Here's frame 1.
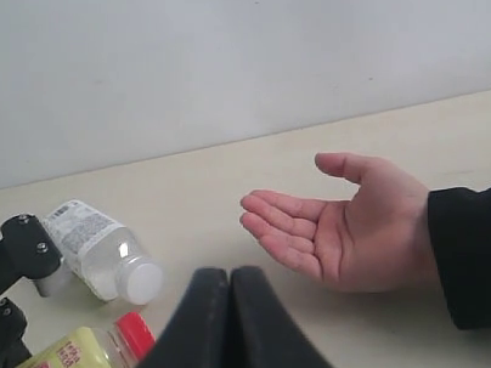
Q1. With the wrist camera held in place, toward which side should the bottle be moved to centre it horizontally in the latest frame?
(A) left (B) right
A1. B

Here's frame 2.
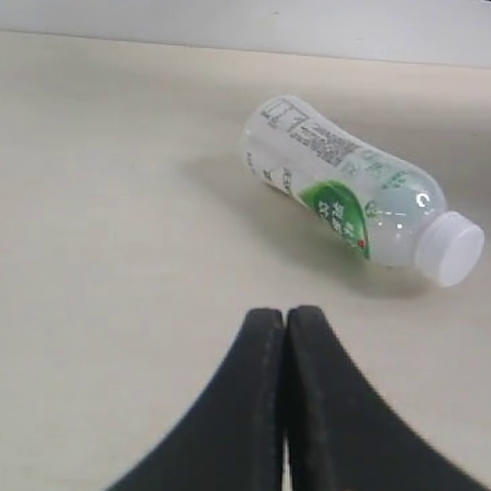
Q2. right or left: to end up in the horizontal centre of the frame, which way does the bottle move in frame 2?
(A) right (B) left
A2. B

